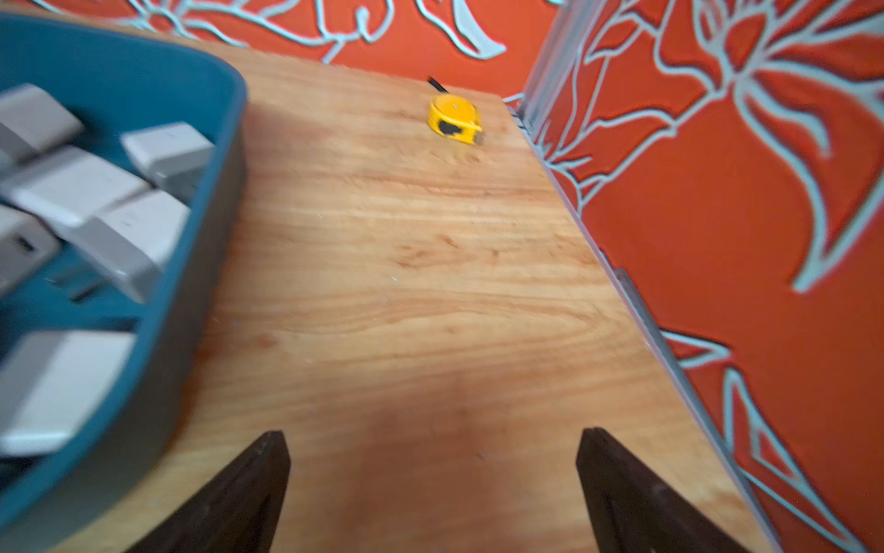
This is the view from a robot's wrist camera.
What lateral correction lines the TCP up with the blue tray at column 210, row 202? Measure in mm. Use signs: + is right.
-99
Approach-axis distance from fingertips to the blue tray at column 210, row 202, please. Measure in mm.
70
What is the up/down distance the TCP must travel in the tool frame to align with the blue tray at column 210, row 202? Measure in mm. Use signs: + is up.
+52
